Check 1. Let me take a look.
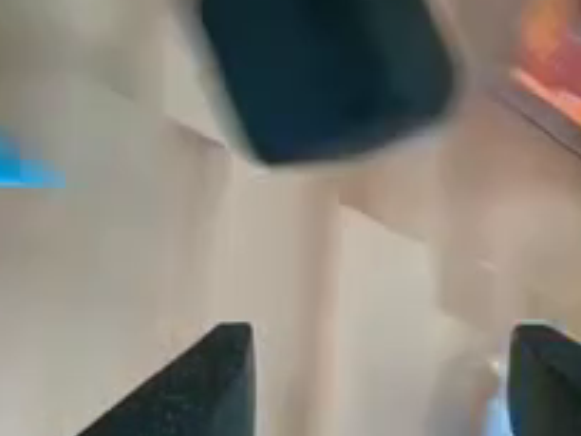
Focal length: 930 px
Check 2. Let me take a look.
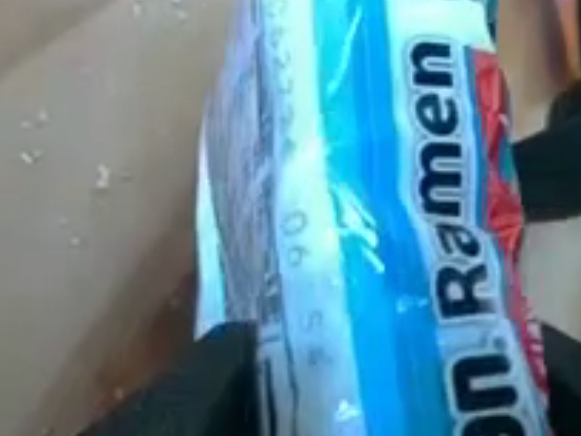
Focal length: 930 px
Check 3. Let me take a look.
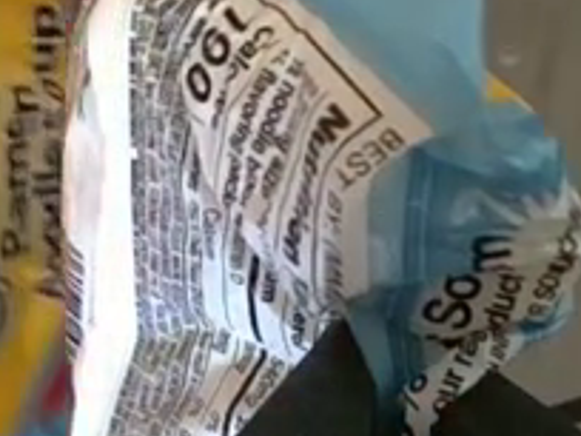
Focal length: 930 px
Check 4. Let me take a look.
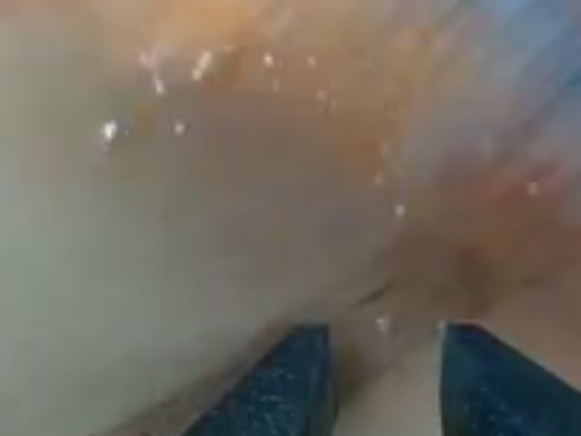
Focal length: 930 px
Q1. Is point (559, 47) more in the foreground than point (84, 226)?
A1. No.

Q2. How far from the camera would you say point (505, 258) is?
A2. 4.8 inches.

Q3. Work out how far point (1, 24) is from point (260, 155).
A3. 1.2 inches.

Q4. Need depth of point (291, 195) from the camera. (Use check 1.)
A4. 10.8 inches.

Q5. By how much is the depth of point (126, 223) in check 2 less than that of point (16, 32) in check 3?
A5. 1.5 inches.

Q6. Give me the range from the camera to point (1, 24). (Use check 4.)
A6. 3.5 inches.

